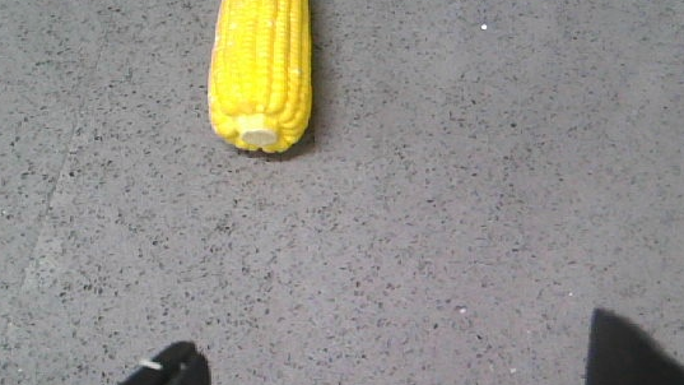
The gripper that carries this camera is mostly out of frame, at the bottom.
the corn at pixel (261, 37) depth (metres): 0.32
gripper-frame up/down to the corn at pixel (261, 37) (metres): 0.04 up
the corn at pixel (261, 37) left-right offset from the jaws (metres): 0.07 left
